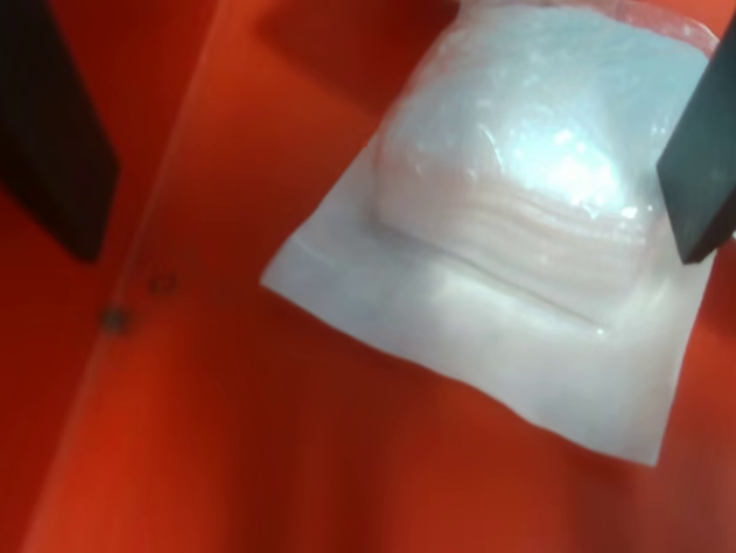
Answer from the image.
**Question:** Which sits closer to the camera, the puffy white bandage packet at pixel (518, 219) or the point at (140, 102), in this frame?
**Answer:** The puffy white bandage packet at pixel (518, 219) is closer to the camera.

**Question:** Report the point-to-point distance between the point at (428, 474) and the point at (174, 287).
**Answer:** I get 2.3 in.

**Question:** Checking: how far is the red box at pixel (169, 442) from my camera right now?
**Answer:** Somewhere near 4.6 in.

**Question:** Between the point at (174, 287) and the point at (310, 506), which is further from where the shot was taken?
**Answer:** Looks like the point at (174, 287).

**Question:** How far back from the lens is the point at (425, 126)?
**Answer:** The depth is 4.6 in.

